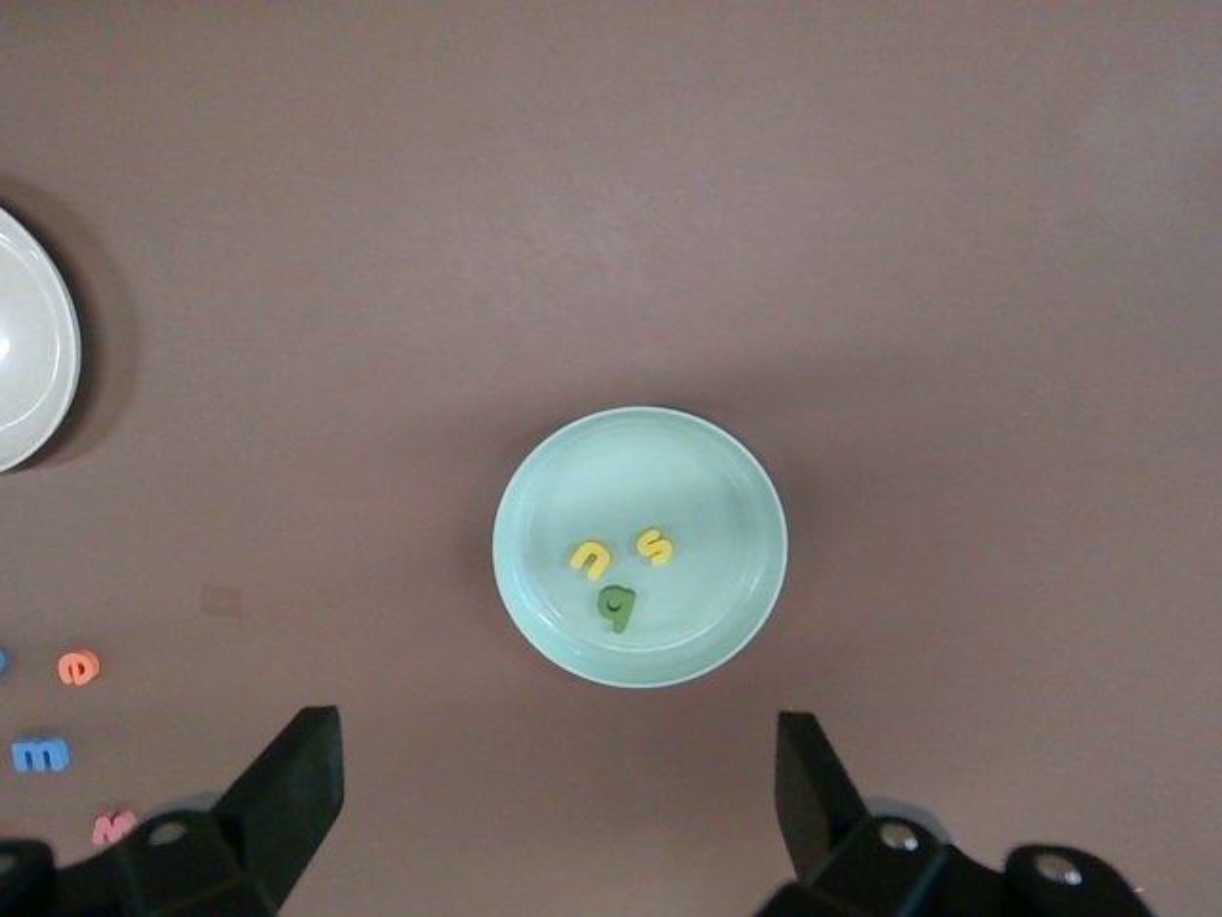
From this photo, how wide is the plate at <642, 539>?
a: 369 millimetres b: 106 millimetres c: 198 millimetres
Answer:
c
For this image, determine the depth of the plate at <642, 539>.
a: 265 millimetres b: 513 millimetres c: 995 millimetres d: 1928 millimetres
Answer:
b
